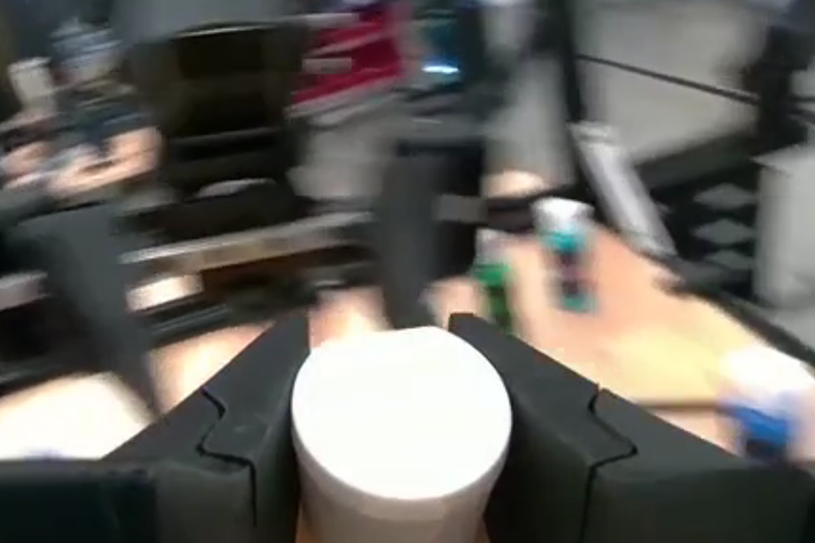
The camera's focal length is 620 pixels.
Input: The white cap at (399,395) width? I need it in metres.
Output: 0.025 m
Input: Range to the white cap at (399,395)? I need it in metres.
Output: 0.075 m
